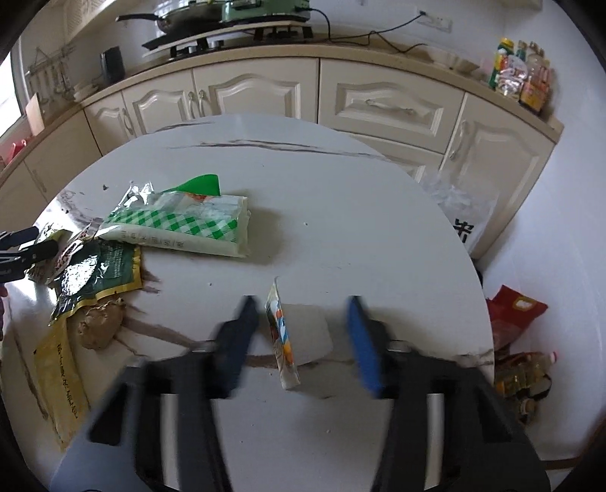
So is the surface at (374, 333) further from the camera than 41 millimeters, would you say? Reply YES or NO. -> YES
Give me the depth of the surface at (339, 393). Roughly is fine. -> 98 millimeters
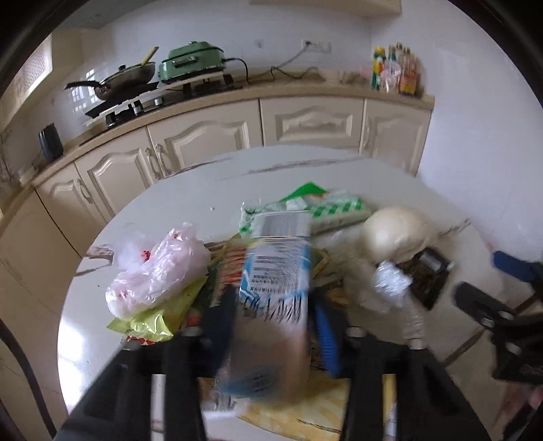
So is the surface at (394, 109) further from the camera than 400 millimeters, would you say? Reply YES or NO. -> YES
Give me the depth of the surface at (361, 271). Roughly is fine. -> 128 millimeters
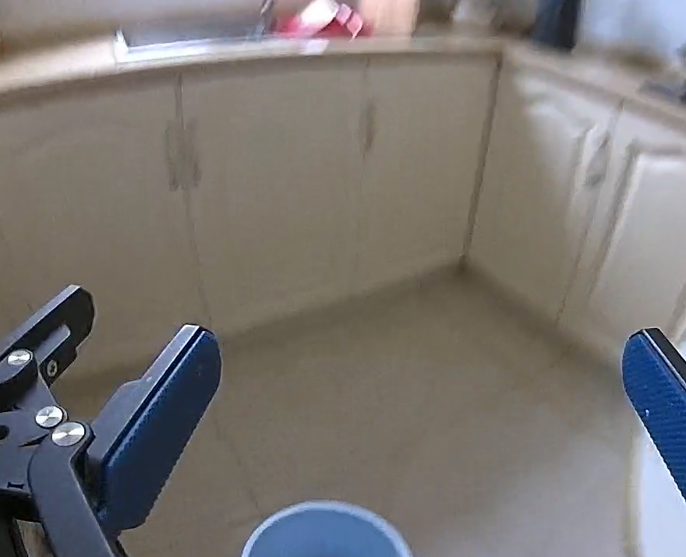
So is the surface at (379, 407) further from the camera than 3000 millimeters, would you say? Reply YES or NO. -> NO
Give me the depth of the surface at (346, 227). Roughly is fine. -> 1213 millimeters
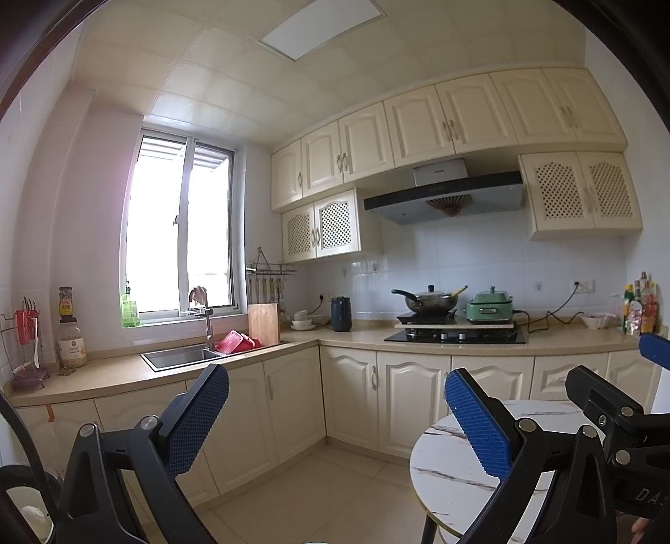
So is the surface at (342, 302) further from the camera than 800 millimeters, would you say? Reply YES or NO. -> YES
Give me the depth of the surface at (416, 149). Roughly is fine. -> 1354 millimeters
